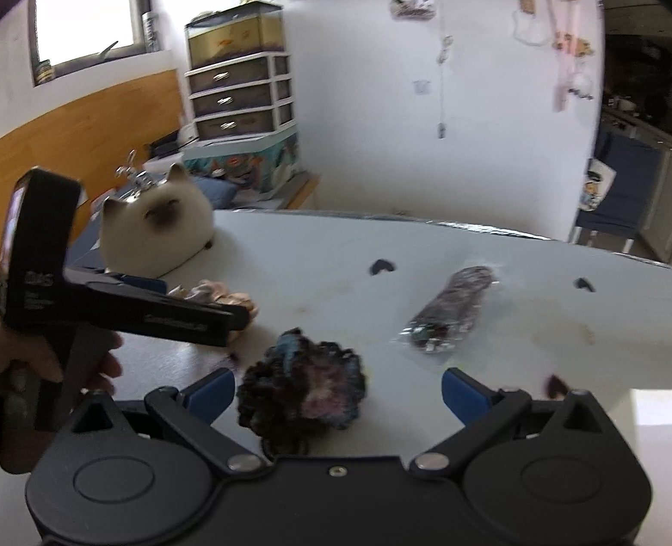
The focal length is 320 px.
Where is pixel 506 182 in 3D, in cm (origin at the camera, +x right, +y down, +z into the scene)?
(65.0, -35.7, 107.3)

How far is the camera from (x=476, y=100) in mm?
929

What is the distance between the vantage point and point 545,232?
1.139 metres

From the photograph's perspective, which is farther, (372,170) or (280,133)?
(372,170)

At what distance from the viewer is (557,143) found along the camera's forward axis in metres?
0.908

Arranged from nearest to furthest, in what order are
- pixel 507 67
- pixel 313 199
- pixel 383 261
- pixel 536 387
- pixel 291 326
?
pixel 536 387 → pixel 291 326 → pixel 383 261 → pixel 507 67 → pixel 313 199

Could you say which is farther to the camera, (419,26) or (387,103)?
(387,103)

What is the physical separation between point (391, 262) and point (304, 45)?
3.389ft

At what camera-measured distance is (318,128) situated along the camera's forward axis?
3.825ft

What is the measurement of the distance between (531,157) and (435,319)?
1065mm

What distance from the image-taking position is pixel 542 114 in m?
0.865

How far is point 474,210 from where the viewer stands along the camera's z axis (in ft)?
3.881

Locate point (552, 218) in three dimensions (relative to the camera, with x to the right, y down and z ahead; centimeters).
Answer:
(89.0, -23.7, 109.3)

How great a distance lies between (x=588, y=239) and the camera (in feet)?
4.634

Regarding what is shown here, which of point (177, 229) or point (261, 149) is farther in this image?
point (261, 149)

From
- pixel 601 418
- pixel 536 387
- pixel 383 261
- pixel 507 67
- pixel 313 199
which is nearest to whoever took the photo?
pixel 601 418

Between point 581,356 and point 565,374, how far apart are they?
3.4 cm

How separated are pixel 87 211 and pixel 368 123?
3.465 feet

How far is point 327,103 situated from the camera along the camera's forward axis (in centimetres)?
109.5

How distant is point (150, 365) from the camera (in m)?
0.270

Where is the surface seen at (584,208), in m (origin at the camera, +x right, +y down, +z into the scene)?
(1.043, -0.293, 1.034)

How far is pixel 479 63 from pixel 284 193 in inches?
32.88

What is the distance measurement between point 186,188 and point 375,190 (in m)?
0.973
